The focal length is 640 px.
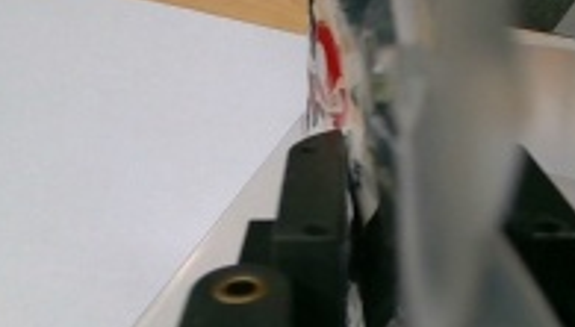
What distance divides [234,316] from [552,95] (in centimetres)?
19.3

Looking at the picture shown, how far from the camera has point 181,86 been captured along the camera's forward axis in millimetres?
412

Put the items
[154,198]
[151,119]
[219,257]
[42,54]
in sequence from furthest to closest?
1. [42,54]
2. [151,119]
3. [154,198]
4. [219,257]

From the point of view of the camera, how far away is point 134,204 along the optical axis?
1.141 ft

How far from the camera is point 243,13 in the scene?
474 millimetres

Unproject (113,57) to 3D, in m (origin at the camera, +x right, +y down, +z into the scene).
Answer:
(-0.120, -0.074, 0.455)

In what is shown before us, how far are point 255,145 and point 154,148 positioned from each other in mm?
61

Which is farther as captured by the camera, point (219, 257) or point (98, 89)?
point (98, 89)

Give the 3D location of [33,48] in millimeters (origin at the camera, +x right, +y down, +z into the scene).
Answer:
(-187, -86, 492)

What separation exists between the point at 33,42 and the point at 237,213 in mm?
265

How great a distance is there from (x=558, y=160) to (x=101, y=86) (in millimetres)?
303

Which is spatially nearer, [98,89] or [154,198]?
[154,198]

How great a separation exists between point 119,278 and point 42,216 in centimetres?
7.2

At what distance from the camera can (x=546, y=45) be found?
0.711 ft

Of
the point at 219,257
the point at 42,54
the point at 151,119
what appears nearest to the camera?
the point at 219,257

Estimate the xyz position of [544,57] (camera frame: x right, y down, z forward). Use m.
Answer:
(0.092, -0.038, 0.220)

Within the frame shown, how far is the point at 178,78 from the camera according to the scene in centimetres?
42.0

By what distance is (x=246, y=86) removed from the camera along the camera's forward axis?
0.397m

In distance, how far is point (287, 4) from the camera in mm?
470

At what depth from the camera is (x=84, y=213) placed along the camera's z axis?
35.2 centimetres

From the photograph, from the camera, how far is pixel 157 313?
294 mm

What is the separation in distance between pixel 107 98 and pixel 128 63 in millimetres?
37

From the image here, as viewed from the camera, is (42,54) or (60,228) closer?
(60,228)
